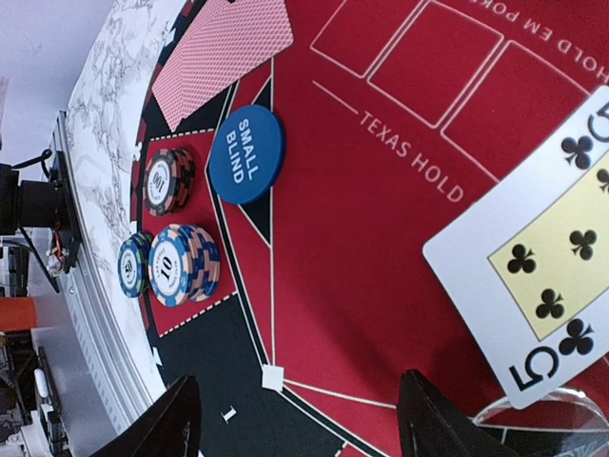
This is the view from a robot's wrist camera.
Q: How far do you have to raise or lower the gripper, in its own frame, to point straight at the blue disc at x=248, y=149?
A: Go 5.4 centimetres up.
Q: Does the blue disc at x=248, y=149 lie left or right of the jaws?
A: Confirmed: left.
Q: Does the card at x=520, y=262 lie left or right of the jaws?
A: Confirmed: right.
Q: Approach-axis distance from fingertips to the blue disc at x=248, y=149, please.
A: I'd say 8.9 centimetres.
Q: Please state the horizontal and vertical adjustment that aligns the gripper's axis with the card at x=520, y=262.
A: It's 6.8 centimetres right and 4.0 centimetres up in the gripper's frame.
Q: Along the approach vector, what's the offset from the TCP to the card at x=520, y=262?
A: Estimated 0.9 centimetres.
